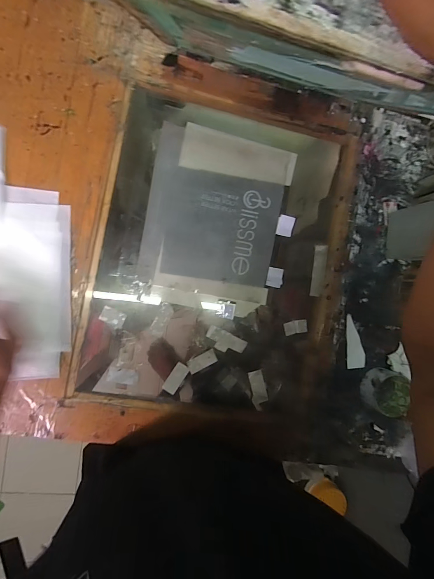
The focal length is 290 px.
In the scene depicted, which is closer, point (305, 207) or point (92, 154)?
point (92, 154)

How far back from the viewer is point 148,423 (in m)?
0.523

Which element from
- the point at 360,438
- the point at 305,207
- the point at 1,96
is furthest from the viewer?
the point at 305,207

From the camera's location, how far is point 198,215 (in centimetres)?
53.0

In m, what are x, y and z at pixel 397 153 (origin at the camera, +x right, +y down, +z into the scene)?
(0.368, -0.277, 0.591)

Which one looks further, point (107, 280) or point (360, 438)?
point (360, 438)

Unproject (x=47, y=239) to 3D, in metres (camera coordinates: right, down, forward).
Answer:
(-0.285, -0.085, 0.488)

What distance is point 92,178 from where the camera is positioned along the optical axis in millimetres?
506

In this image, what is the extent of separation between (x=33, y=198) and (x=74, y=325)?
0.225 meters

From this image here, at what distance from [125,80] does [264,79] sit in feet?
0.832

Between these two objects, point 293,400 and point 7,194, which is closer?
point 7,194

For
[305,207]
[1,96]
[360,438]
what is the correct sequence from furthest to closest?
[305,207] → [360,438] → [1,96]

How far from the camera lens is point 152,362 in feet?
1.734

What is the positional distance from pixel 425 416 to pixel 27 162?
64.4 centimetres

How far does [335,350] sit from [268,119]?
470mm

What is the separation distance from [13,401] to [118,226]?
347 millimetres

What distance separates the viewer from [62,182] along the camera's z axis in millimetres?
497

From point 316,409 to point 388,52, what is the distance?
1.878 ft

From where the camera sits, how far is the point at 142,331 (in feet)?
1.722

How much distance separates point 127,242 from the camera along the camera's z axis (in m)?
0.517

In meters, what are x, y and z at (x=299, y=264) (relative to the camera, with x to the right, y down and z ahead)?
(0.231, -0.071, 0.810)

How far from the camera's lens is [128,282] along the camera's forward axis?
0.518 meters

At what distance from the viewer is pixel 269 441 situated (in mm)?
554
